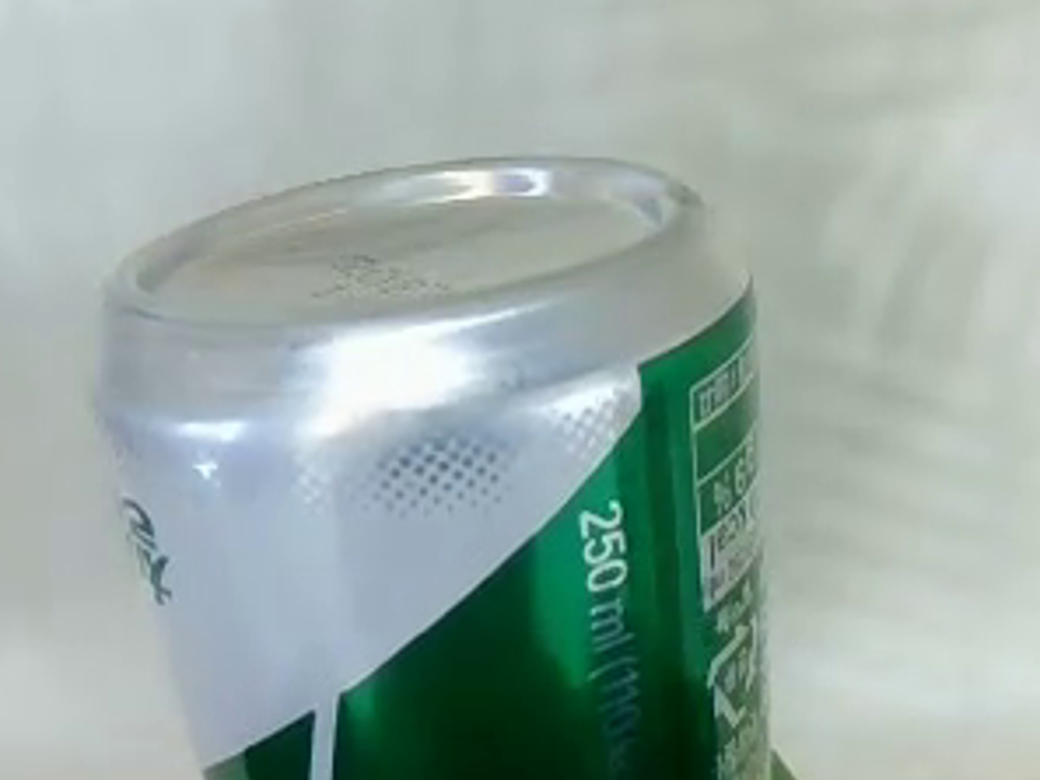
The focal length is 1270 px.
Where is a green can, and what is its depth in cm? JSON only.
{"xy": [432, 410], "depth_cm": 8.1}
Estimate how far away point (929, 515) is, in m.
0.234
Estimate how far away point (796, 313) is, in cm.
21.9
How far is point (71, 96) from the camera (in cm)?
21.0
